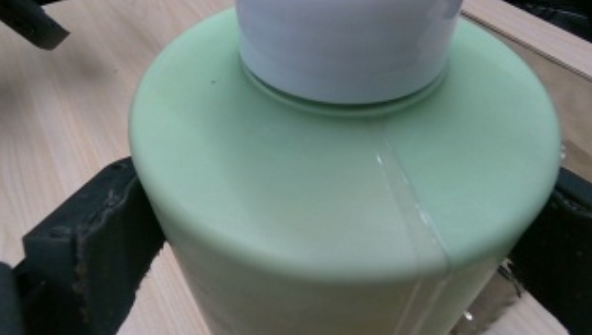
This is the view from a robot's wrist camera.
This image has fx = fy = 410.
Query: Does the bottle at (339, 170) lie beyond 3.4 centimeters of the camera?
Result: Yes
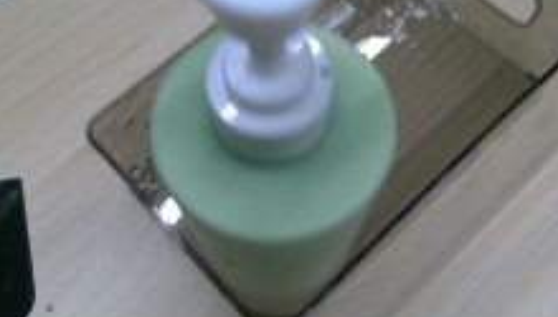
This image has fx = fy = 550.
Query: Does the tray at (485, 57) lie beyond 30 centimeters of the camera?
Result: Yes
